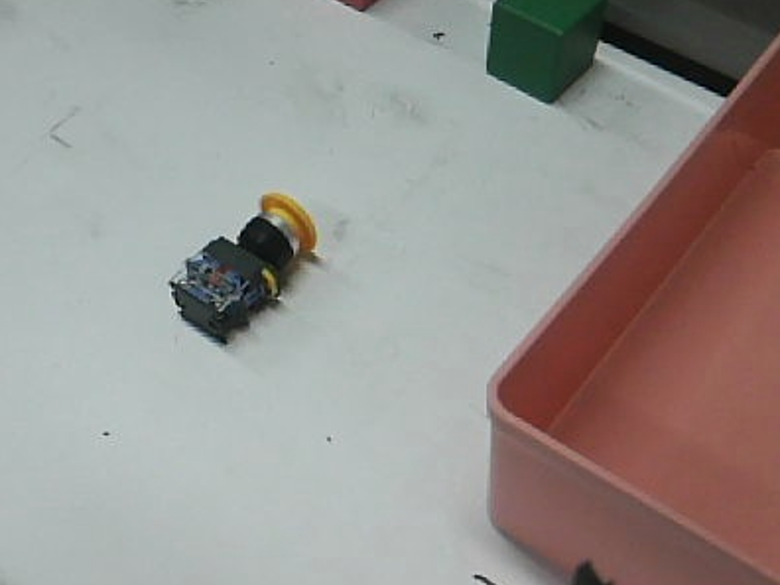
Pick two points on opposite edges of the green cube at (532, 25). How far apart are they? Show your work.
Real span ≈ 6.9 cm
Endpoints: (493, 6), (594, 56)
Apparent span = sqrt((594 - 493)^2 + (56 - 6)^2) = 113 px
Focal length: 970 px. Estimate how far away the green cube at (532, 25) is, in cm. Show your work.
Depth = focal length * real span / apparent span = 970 * 6.9 / 113 = 59.2 cm
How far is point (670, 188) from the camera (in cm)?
41.2
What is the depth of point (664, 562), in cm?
35.1
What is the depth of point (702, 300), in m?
0.49
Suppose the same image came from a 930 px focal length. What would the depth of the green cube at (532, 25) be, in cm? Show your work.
Depth = focal length * real span / apparent span = 930 * 6.9 / 113 = 56.8 cm
